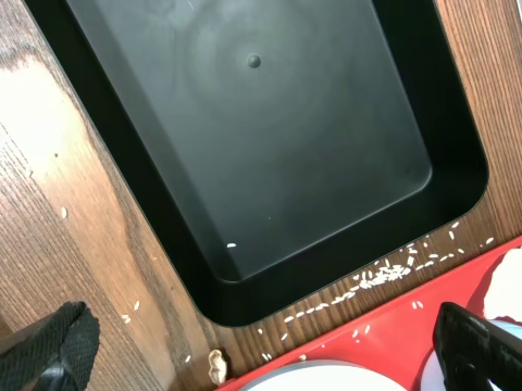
Query: Relative to the red tray at 392,351, is the camera's pointing error a rightward one?
1) yes
2) no
Result: 2
Query: Were the red tray at 392,351 exchanged with an item placed at the very middle of the picture, in which direction, right or left, would the item be carried?
1) left
2) right
Result: 2
